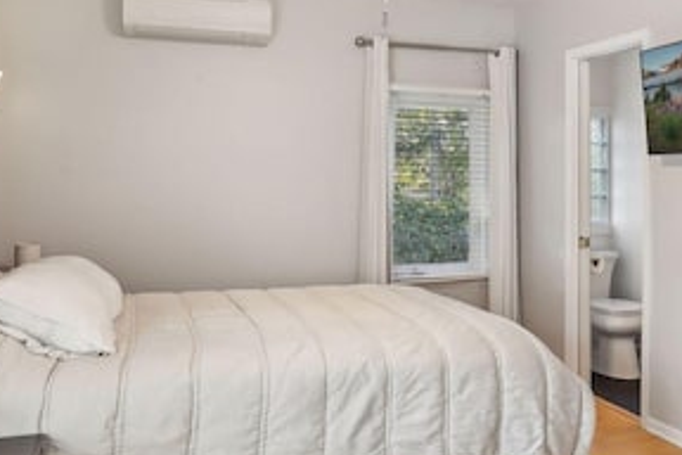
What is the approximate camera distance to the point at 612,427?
3.87m

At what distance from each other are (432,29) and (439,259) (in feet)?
4.94

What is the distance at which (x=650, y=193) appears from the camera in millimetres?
3640

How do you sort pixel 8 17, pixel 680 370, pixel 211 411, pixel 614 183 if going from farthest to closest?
pixel 614 183 > pixel 8 17 > pixel 680 370 > pixel 211 411

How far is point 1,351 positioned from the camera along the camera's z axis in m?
2.44

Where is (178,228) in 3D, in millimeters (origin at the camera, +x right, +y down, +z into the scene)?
(-882, -2, 4591)

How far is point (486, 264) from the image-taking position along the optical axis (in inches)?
196

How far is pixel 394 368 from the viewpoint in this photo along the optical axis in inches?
99.5

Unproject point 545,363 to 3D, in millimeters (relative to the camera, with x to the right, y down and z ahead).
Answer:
(742, 492, 2654)

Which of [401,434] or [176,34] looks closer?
[401,434]

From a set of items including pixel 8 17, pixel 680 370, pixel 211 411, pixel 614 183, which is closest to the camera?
pixel 211 411

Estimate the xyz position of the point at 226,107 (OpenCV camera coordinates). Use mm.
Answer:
(-636, -707, 4621)

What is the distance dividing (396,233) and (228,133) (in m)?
1.20

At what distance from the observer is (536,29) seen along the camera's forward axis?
4726 millimetres

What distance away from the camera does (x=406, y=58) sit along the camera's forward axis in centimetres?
484

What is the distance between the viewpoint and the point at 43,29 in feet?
14.5

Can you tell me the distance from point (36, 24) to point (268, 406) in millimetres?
2902

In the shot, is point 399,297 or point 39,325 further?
point 399,297

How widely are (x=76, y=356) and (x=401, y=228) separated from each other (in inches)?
106

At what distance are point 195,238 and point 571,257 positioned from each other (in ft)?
7.23

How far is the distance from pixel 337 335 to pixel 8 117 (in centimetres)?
256

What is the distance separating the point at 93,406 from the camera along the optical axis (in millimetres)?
2354
